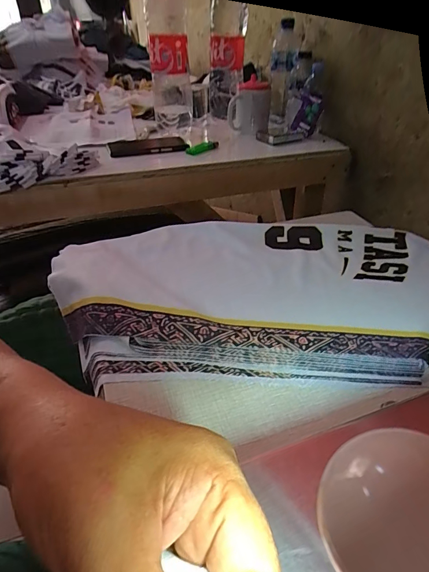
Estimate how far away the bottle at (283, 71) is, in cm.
90.2
